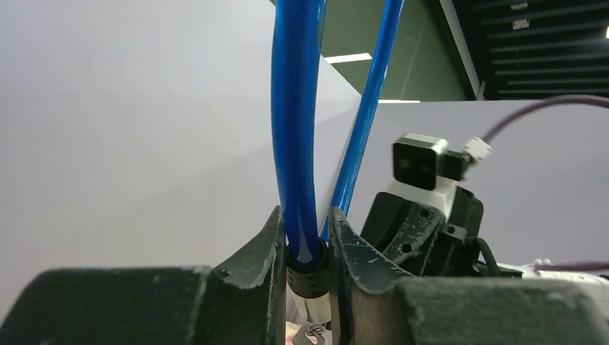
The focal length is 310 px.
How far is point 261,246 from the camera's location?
0.315 ft

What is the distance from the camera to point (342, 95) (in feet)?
3.69

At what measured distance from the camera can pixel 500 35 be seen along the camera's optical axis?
7.027 ft

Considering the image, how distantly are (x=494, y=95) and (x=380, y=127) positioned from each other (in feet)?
6.85

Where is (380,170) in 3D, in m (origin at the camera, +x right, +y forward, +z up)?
(0.253, 1.098, 0.007)

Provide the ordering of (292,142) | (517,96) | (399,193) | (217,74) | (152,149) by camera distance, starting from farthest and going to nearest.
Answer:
1. (517,96)
2. (217,74)
3. (152,149)
4. (399,193)
5. (292,142)

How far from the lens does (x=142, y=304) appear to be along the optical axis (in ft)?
0.10

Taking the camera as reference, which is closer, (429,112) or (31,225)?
(31,225)

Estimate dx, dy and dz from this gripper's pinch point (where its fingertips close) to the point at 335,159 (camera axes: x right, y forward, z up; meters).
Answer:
(0.093, 0.993, 0.066)

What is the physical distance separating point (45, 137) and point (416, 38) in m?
1.84

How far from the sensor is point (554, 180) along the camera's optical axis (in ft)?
2.64

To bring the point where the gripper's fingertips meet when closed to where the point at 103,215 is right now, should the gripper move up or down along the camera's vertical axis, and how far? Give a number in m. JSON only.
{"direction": "down", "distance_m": 0.072}

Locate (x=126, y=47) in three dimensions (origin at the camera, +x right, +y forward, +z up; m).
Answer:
(-0.372, 0.622, 0.254)

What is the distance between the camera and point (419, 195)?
10.44 inches

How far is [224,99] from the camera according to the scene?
0.80 m

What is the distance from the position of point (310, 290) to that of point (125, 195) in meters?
0.67

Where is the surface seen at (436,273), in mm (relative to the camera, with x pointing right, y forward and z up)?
(99, 240, -78)

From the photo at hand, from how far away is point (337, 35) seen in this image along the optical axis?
1.64 metres

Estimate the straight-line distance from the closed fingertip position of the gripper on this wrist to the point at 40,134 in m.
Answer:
0.63

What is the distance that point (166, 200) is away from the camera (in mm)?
740

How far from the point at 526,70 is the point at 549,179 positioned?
197.5 cm

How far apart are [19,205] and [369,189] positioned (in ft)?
2.97

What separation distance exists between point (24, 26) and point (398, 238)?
0.68 metres

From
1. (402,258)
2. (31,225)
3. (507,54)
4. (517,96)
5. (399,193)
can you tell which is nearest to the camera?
(402,258)

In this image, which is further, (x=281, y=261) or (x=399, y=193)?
(x=399, y=193)

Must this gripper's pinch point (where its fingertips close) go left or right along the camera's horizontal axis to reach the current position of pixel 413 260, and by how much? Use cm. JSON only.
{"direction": "right", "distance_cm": 7.7}

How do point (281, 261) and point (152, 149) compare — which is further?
point (152, 149)
